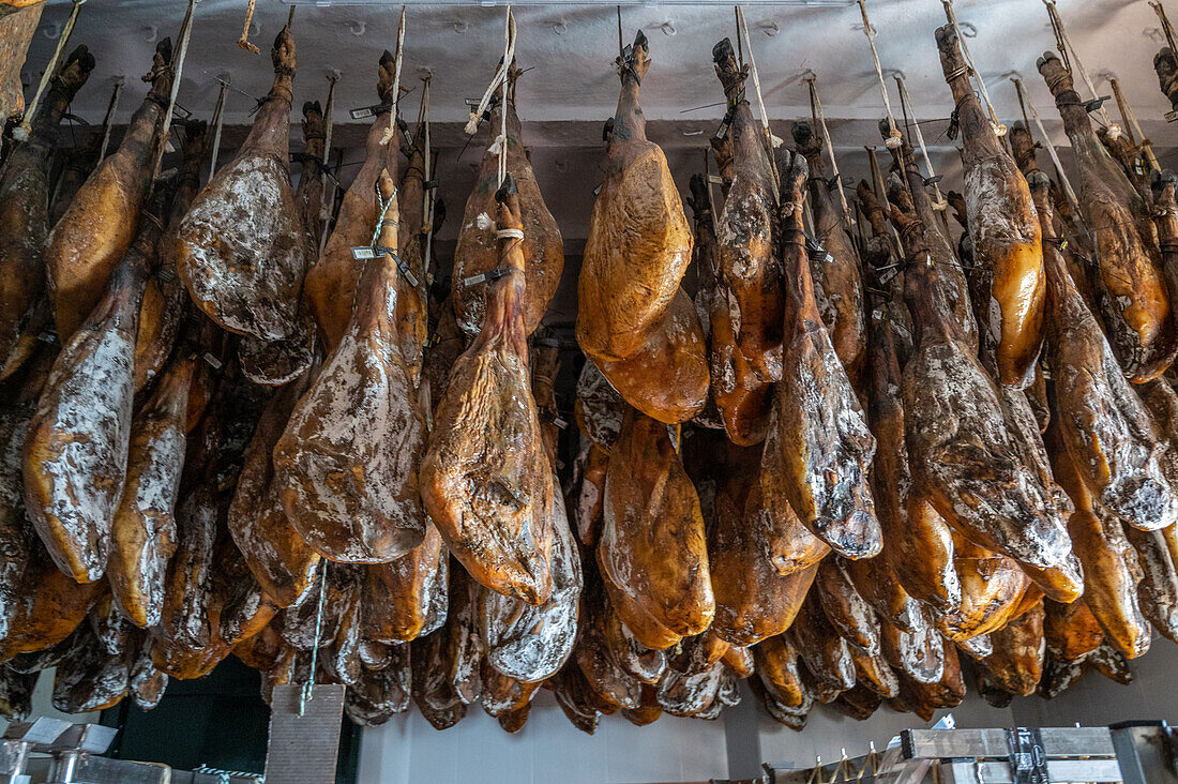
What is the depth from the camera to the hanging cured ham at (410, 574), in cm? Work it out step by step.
Opposite edges: (428, 520), (427, 633)
True size across the view ≈ 34.5 cm
Apparent size = √((428 - 427)² + (633 - 520)²) = 113 px
Focal length ≈ 790 px
Distance = focal length · true size / apparent size = 790 · 34.5 / 113 = 241.2 cm
